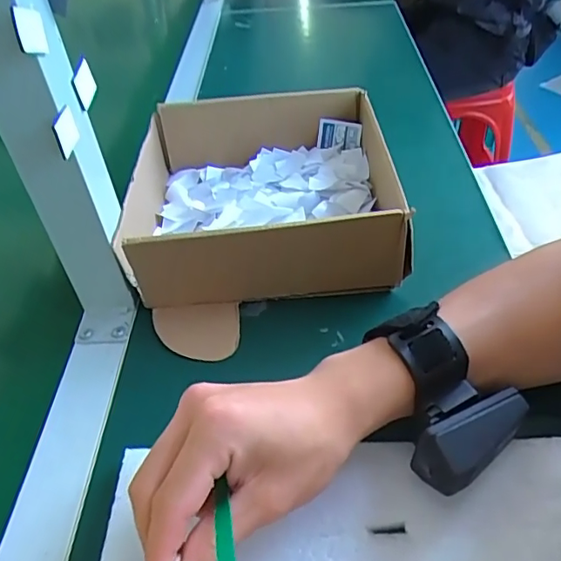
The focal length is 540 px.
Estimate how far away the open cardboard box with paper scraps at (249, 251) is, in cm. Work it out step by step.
Edge pixels: (123, 211), (413, 211)
Real span ≈ 25.0 cm
Span in the image = 413 - 123 = 290 px
Distance from the camera = focal length · real span / span in the image = 540 · 25.0 / 290 = 46.6 cm
